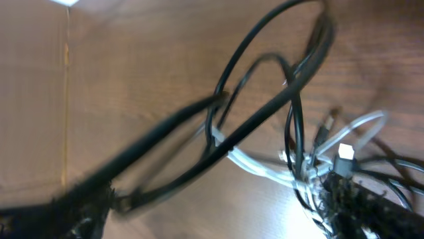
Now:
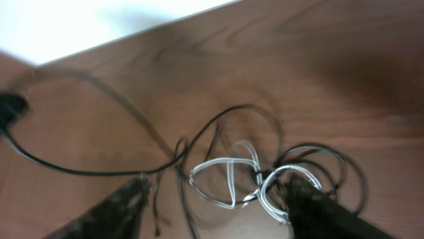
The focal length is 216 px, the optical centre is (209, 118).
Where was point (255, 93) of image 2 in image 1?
[389, 27]
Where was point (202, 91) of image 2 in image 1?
[272, 28]
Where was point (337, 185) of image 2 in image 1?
out of view
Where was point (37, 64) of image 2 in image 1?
[68, 2]
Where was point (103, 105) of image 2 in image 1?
[135, 52]
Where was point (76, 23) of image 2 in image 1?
out of view
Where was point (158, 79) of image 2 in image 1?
[200, 9]
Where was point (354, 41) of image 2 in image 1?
out of view
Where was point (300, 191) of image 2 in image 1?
on the gripper
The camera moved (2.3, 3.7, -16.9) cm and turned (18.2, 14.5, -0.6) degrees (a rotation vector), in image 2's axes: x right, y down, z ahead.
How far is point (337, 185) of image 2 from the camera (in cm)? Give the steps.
Same point in image 1: out of view, so can't triangulate
Depth ≈ 32.4 cm
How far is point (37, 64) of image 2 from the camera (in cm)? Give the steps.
Same point in image 1: (68, 2)
Lens distortion: small
Without the rotation = (68, 2) rotated by (-18.2, -14.5, 0.6) degrees = (0, 63)
Disparity in x = 0 - 37 = -37 px
Pixels from centre = 0 - 209 = -209 px
Depth = (focal length × move right - pixels from centre × move ahead) / disparity = (216 × 2.3 - (-209) × (-16.9)) / (-37) = (496.8 - 3532.1) / (-37) = -3035.3 / (-37) = 82.0 cm
